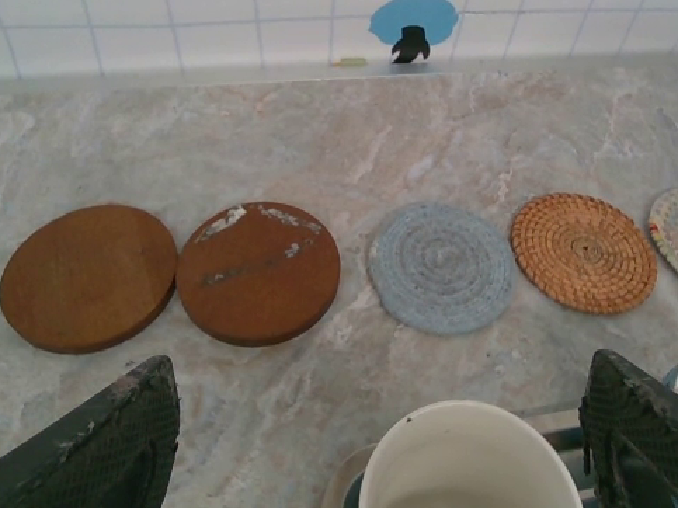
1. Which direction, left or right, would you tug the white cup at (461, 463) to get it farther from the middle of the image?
right
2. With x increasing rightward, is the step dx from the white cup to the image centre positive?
no
